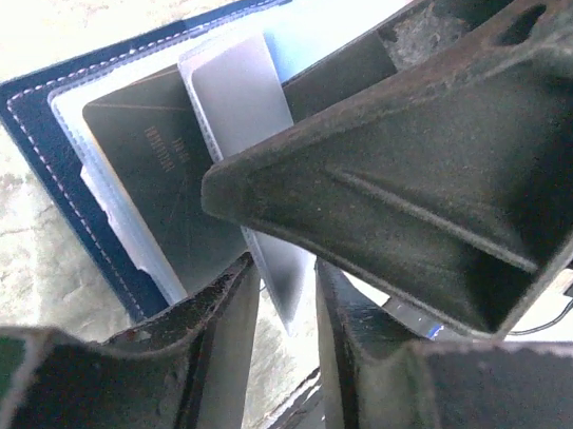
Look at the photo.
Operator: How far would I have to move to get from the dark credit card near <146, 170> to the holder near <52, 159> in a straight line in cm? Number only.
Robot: 2.5
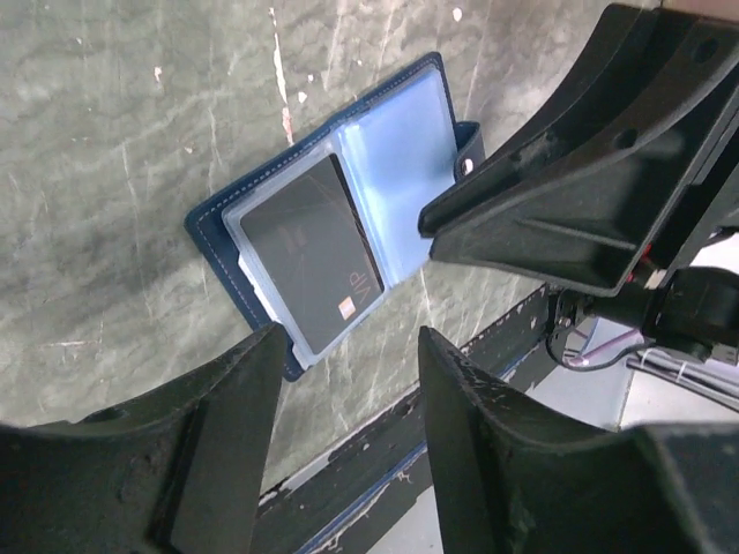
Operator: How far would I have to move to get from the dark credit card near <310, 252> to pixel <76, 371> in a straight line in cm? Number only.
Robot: 10.1
